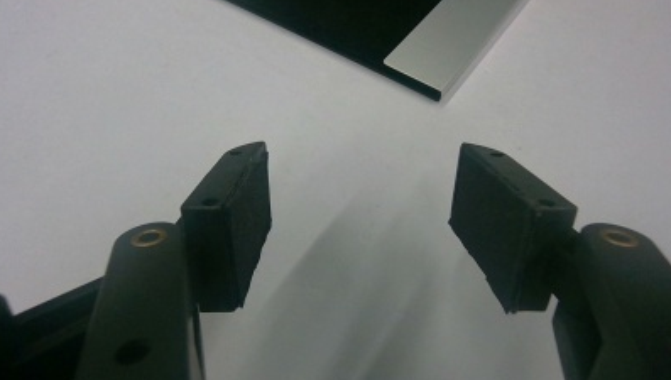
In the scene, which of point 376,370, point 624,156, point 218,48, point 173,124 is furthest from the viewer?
point 218,48

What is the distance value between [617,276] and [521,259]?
18mm

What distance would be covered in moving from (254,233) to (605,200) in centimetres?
11.7

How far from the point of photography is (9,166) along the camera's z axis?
0.147 meters

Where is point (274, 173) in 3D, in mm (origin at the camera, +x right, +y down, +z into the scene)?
(-23, -6, 138)

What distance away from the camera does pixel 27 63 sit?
0.179 meters

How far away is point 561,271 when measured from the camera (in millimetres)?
72

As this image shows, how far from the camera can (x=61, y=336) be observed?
0.204 ft

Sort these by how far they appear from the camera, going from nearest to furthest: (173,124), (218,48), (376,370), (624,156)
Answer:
(376,370), (624,156), (173,124), (218,48)

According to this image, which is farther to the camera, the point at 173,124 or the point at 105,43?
the point at 105,43

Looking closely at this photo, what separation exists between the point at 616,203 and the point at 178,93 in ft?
0.576

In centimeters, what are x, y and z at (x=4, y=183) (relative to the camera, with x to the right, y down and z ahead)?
(-12.9, -0.3, 14.3)

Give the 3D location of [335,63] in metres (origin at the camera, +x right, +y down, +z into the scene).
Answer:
(0.000, -0.057, 0.165)

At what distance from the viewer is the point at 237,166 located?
3.46 inches

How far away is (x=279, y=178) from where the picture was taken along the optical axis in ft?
0.447

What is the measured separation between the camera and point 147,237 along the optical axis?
7.2 centimetres

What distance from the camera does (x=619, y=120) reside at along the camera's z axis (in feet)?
0.456

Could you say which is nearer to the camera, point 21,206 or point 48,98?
point 21,206

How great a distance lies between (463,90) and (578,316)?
0.355 feet

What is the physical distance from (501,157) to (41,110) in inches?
7.38

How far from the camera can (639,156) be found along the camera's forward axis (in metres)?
0.131

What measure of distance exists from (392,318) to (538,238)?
0.166 feet

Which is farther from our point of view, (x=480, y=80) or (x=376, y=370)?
(x=480, y=80)
